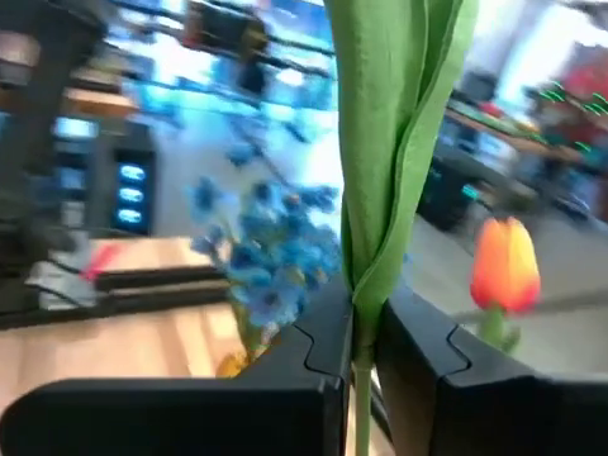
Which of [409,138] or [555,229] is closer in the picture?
[409,138]

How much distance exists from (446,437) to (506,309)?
16.2 cm

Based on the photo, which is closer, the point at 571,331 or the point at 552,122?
the point at 571,331

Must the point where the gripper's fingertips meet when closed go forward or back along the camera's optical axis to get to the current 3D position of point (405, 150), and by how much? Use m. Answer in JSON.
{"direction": "back", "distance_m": 0.030}

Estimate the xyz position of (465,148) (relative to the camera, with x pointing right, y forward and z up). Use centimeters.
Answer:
(143.2, 355.9, 70.2)

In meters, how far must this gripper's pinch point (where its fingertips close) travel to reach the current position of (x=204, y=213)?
0.20

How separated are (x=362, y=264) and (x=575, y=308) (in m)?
3.16

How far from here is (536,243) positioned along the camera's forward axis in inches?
137.56

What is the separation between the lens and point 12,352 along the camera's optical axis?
1.535 feet

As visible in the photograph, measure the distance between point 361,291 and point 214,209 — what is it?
211 millimetres

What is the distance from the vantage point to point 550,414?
0.115ft

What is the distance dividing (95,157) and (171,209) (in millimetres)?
1108

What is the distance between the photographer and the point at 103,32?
0.49m

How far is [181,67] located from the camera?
3891 millimetres

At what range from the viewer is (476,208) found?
3.31m

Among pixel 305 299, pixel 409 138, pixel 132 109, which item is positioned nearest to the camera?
pixel 409 138

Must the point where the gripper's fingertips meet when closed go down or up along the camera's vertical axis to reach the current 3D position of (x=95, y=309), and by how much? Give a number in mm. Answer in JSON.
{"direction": "down", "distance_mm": 85}

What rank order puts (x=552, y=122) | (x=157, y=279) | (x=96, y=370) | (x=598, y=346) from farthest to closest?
(x=552, y=122), (x=598, y=346), (x=157, y=279), (x=96, y=370)

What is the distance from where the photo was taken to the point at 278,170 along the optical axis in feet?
12.09

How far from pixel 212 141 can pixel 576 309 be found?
3.31 meters

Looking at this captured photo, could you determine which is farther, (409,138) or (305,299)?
(305,299)

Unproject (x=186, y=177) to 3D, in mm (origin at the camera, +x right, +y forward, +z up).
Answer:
(-859, 3100, 371)

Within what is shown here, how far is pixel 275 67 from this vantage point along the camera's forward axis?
425.9 centimetres

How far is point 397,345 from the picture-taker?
0.261 ft

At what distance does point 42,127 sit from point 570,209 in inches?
202.58

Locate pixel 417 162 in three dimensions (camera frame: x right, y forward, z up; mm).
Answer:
(23, 81, 13)

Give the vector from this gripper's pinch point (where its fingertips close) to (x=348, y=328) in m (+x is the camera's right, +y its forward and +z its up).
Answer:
(-0.009, -0.033, -0.001)
